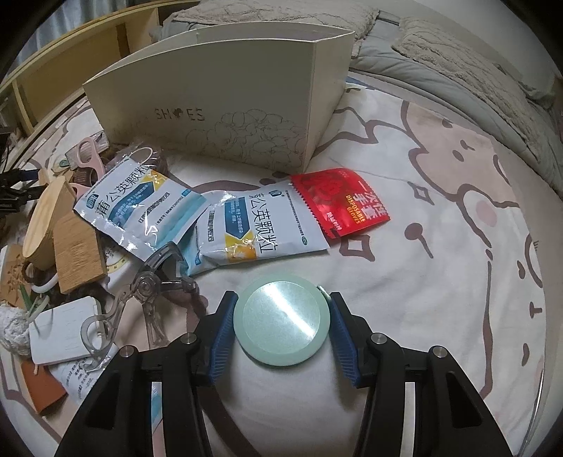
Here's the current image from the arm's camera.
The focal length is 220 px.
Question: Report the depth value at the point at x=131, y=233. Reply in plain English.
Answer: It's roughly 11.1 cm from the lens.

Question: So how far away from us is the point at x=466, y=235 in this picture? Reply in plain English.
Answer: Depth: 15.6 cm.

Question: In terms of distance from the camera, does the point at x=382, y=182 exceed the point at x=281, y=299?
Answer: Yes.

Question: What's the depth of the point at x=258, y=75 in this frame? Reply in plain English.
Answer: Approximately 11.1 cm.

